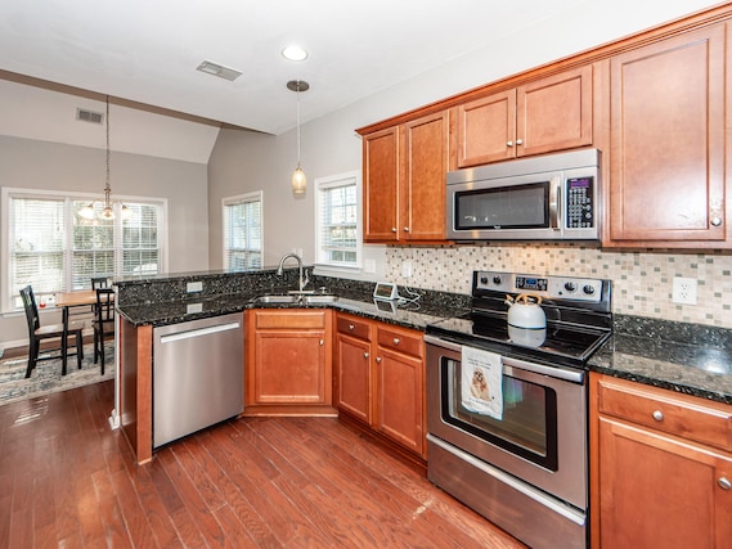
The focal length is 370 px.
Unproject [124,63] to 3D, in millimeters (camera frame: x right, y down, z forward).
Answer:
(-1790, -1560, 2731)

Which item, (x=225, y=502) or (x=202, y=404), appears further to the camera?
(x=202, y=404)

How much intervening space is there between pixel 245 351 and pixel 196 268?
441 cm

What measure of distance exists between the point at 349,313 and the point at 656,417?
180 centimetres

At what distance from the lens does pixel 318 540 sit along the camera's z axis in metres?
1.79

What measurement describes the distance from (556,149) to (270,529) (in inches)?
94.1

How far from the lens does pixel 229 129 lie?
5.87m

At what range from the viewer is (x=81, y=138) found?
534 cm

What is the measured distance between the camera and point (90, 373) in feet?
12.8

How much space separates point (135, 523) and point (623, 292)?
2.79m

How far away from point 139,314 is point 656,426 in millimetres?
2870

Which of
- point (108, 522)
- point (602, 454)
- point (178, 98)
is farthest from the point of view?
point (178, 98)

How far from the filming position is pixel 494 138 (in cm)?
216

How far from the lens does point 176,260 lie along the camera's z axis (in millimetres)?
6456

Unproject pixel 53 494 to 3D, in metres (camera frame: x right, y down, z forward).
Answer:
(-1.75, 1.23, 2.06)

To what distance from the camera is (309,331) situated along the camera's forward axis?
9.52ft

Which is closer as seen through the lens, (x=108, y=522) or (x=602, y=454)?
(x=602, y=454)

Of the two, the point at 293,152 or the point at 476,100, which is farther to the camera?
the point at 293,152

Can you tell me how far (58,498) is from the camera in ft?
6.65

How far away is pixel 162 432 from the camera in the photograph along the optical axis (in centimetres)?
246

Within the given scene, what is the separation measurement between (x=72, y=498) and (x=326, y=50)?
316 centimetres

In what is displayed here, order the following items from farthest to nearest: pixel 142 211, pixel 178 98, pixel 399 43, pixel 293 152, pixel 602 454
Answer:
pixel 142 211, pixel 293 152, pixel 178 98, pixel 399 43, pixel 602 454

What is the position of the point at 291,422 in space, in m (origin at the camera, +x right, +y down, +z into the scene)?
(-0.59, 1.16, 2.92)
